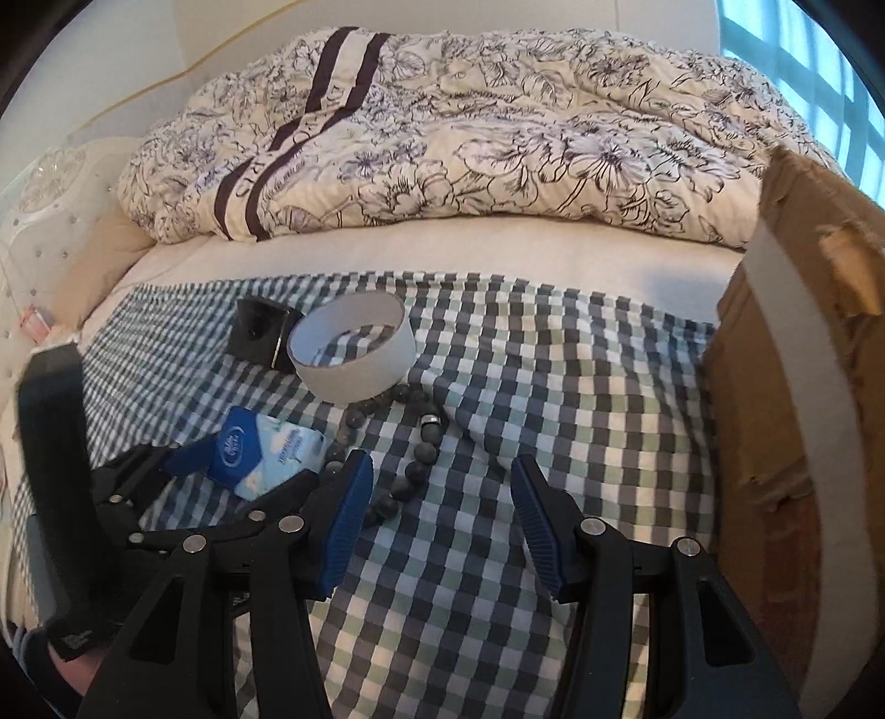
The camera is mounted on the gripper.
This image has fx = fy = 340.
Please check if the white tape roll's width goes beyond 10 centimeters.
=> no
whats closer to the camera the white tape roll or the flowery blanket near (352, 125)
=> the white tape roll
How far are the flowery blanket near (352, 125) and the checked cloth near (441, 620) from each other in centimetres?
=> 65.2 centimeters
